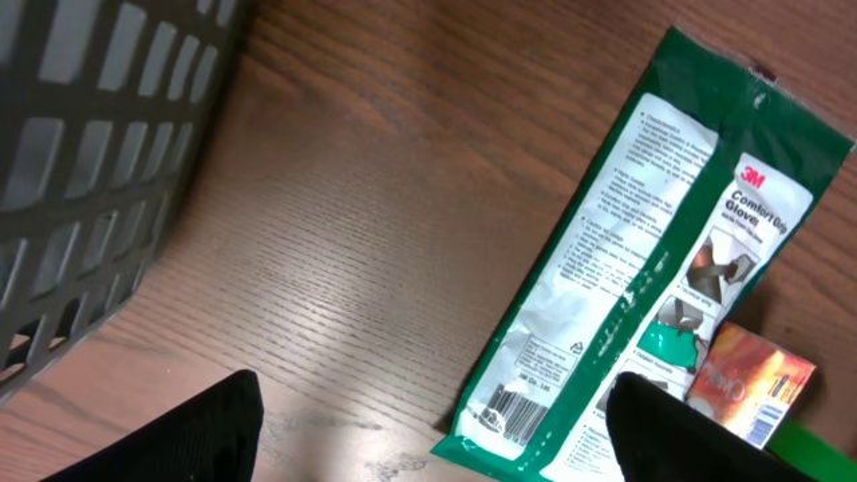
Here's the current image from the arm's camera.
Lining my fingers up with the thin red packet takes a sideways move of 18 cm right.
